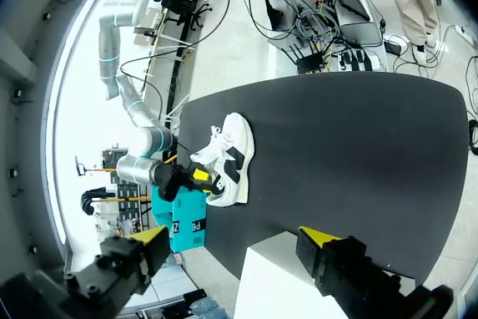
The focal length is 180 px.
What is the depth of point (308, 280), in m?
0.230
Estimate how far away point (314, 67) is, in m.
0.928
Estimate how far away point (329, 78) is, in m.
0.321
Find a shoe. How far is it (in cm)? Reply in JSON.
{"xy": [229, 151], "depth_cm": 49.9}
